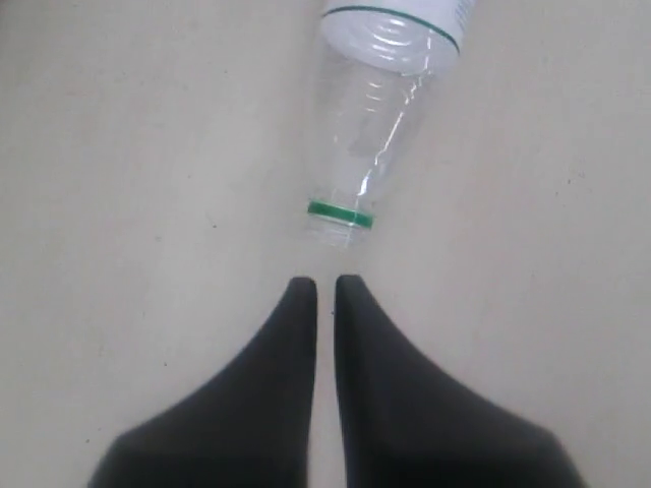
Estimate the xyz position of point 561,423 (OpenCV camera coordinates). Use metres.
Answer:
(0.119, 0.101, 0.252)

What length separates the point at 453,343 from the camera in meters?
0.258

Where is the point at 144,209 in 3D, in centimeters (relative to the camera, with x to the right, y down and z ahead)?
(-9.6, -0.6, 26.9)

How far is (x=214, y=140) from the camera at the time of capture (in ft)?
0.895

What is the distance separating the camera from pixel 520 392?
254 mm

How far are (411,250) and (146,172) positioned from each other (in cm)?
14.8

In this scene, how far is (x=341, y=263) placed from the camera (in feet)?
0.864

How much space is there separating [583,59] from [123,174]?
10.04 inches

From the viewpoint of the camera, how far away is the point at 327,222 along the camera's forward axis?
261 millimetres

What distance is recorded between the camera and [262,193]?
10.58 inches

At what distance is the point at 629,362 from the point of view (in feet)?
0.836

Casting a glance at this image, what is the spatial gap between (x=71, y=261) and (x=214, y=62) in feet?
0.432

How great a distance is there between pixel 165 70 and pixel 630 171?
0.835 ft

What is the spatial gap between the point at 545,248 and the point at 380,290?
8.8 cm

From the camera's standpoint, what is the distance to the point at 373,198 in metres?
0.266

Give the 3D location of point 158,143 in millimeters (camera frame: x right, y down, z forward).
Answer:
(-90, -42, 273)

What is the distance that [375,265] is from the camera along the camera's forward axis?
26.3 centimetres

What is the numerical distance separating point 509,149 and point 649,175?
7.3 cm
